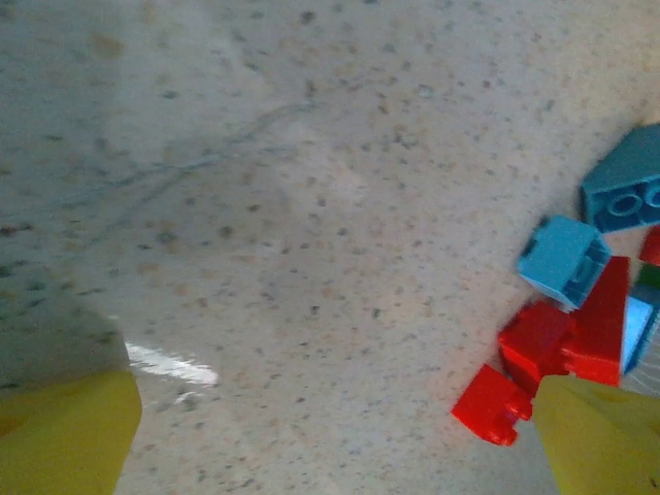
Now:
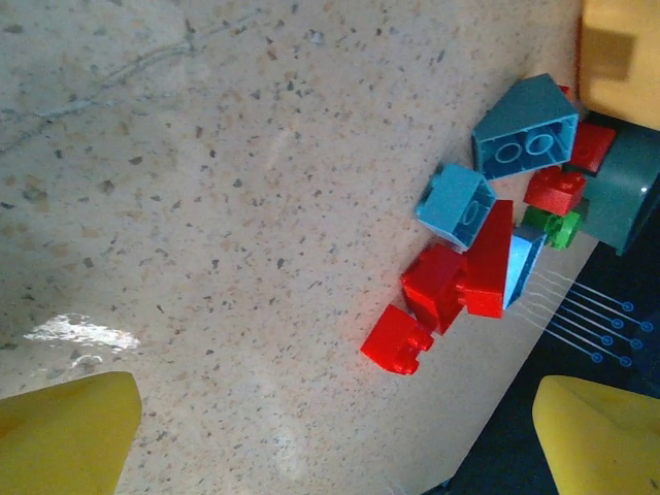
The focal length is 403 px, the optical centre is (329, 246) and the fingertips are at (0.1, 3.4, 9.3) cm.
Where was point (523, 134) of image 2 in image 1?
[643, 184]
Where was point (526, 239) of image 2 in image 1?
[643, 301]
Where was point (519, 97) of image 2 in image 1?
[636, 145]
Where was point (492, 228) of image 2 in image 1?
[606, 287]
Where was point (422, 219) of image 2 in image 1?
[524, 274]
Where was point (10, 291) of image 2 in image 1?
[136, 325]
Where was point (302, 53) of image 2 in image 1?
[411, 106]
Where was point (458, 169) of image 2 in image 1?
[566, 222]
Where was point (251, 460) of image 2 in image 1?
out of view
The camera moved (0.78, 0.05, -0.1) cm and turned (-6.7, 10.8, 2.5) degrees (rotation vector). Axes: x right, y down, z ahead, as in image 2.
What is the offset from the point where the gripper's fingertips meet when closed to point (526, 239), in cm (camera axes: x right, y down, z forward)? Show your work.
In image 1: (643, 301)
Lens distortion: small
With the camera's turn undone = (643, 301) rotated by (6.7, -10.8, -2.5) degrees = (535, 239)
Shift in x = 535 − 526 = 9 px, too small to triangulate
Estimated depth ≈ 30.1 cm
Right of the camera = (x − centre x) × depth ÷ focal length = (526 − 329) × 30.1 ÷ 403 = 14.7 cm
Down from the camera = (y − centre y) × depth ÷ focal length = (239 − 246) × 30.1 ÷ 403 = -0.5 cm
Offset = (right, down, depth) − fingertips = (14.7, -0.5, 30.1) − (0.1, 3.4, 9.3) = (14.6, -3.9, 20.8) cm
Between the fingers? no
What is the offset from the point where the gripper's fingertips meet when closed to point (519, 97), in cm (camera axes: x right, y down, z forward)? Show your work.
In image 1: (636, 145)
Lens distortion: small, but the point shifts too little to triangulate reliably
Estimated depth ≈ 21.0 cm
Right of the camera ≈ 10.0 cm
Down from the camera ≈ -7.9 cm
Offset = (right, down, depth) − fingertips = (10.0, -7.9, 21.0) − (0.1, 3.4, 9.3) = (9.9, -11.3, 11.7) cm
Between the fingers? no
